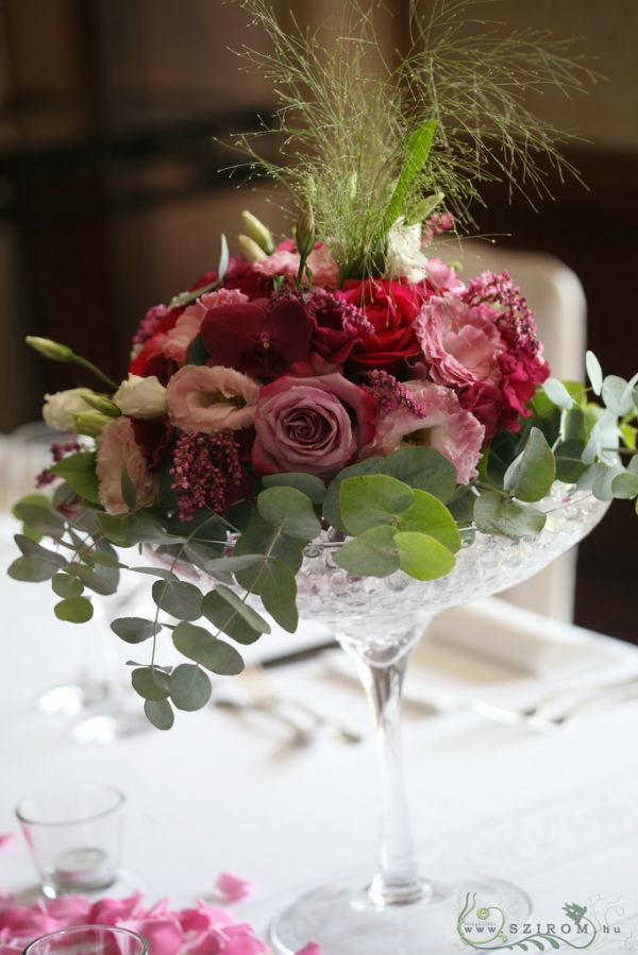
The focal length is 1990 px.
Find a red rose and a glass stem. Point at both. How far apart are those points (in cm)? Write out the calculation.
Red rose: at (384, 323), depth ≈ 101.6 cm
Glass stem: at (392, 784), depth ≈ 111.7 cm
Offset in the image plane ≈ 25.1 cm
Depth offset = 111.7 − 101.6 = 10.1 cm
Distance = √(offset in the image plane² + depth offset²) = √(25.1² + 10.1²) = 27.1 cm
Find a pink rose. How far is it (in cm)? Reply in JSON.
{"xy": [312, 425], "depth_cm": 97.6}
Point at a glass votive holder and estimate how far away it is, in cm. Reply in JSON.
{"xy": [73, 836], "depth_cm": 115.3}
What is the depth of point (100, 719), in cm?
140.3
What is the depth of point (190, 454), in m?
0.990
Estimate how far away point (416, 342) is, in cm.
101.4
